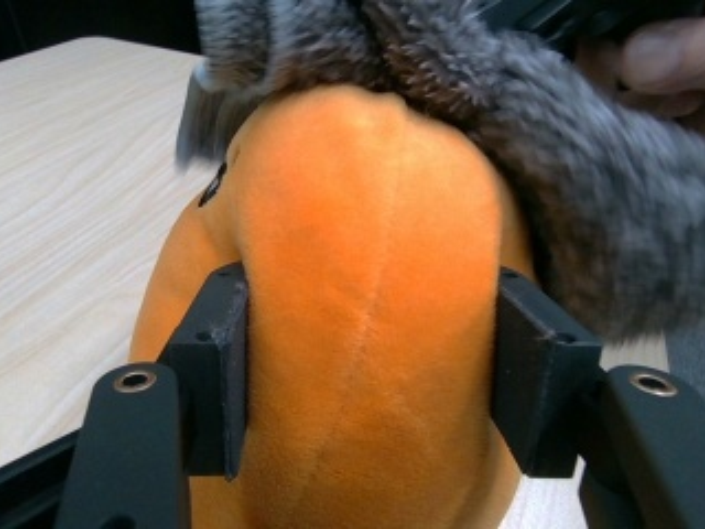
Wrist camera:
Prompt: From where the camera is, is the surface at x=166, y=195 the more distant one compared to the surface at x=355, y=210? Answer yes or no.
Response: Yes.

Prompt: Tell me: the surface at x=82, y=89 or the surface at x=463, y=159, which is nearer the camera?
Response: The surface at x=463, y=159.

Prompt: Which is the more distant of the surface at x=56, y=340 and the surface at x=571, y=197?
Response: The surface at x=56, y=340.

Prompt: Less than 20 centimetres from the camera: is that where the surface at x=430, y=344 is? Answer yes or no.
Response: Yes.

